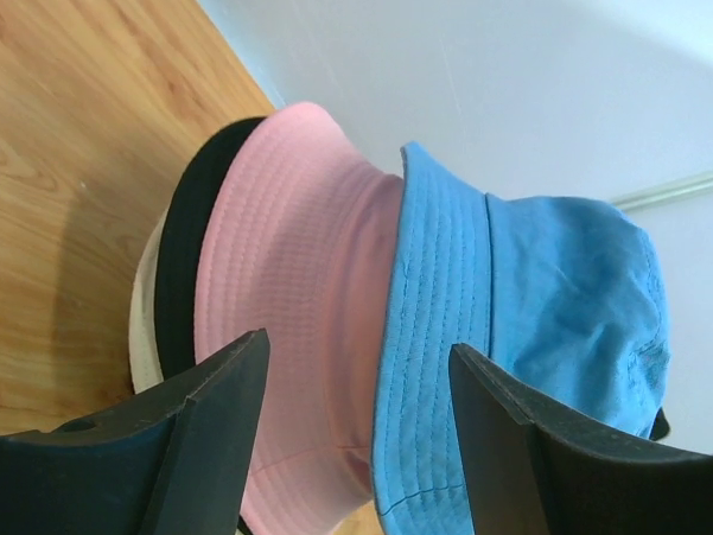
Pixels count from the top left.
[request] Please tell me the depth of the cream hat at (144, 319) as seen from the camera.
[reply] 0.208 m.
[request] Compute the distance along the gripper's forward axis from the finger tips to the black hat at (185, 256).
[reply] 0.066 m.
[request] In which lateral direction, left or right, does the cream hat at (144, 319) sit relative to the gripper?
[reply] Left.
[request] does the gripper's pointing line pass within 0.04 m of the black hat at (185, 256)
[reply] No.
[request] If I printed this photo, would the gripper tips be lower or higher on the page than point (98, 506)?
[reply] Higher.
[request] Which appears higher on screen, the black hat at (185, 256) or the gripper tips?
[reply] The black hat at (185, 256).
